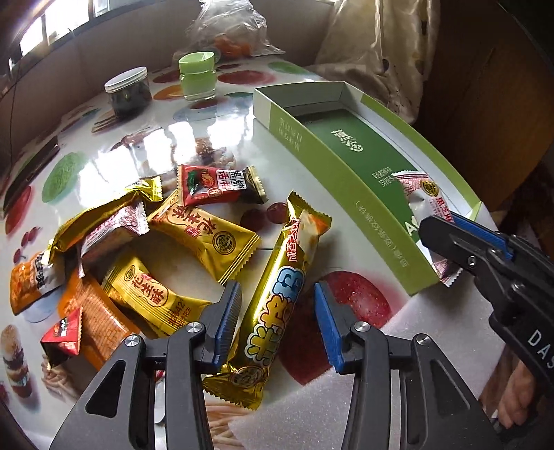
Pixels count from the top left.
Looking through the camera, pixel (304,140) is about 16.6 cm away.
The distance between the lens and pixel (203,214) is 12.9 cm.
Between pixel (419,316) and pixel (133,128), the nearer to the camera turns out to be pixel (419,316).
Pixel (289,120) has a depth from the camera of 16.9 cm.
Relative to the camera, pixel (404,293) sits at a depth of 13.6 cm.
